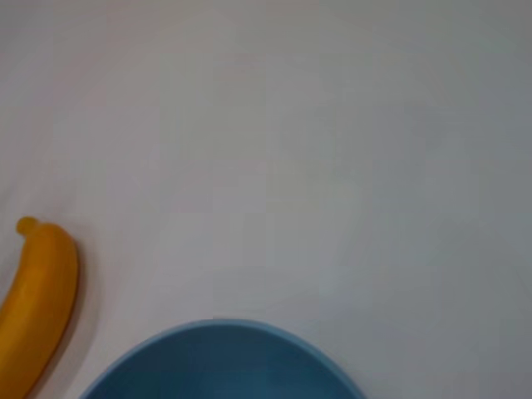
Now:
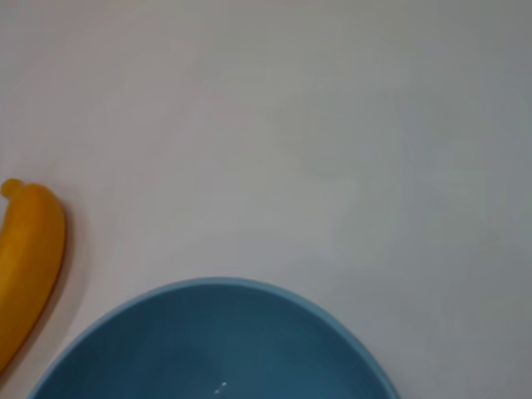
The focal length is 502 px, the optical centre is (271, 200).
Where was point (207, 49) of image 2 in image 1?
[214, 92]
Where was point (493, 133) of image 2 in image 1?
[485, 184]
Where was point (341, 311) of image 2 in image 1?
[339, 356]
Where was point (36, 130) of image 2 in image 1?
[51, 167]
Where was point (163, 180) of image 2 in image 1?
[171, 221]
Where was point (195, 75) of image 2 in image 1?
[203, 117]
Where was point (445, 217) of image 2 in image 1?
[439, 266]
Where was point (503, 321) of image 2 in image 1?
[492, 370]
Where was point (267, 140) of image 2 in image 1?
[270, 183]
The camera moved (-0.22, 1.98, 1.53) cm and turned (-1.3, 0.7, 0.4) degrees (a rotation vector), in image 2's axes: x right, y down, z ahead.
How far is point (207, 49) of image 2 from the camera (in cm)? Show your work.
Same point in image 1: (214, 92)
Lens distortion: small
With the camera's turn undone = (214, 92) rotated by (1.3, -0.7, -0.4) degrees = (207, 80)
Parallax in y = 80 − 49 = 31 px
Pixels from centre = 80 − 200 = -120 px
Depth = (focal length × move down − pixels from centre × move ahead) ÷ parallax = (502 × 1.98 − (-120) × 1.53) ÷ 31 = (993.96 − (-183.6)) ÷ 31 = 1177.56 ÷ 31 = 38.0 cm
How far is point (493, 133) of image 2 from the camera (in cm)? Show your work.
Same point in image 1: (485, 184)
Lens distortion: small
With the camera's turn undone = (485, 184) rotated by (1.3, -0.7, -0.4) degrees = (478, 171)
Parallax in y = 171 − 133 = 38 px
Pixels from centre = 171 − 200 = -29 px
Depth = (focal length × move down − pixels from centre × move ahead) ÷ parallax = (502 × 1.98 − (-29) × 1.53) ÷ 38 = (993.96 − (-44.37)) ÷ 38 = 1038.33 ÷ 38 = 27.3 cm
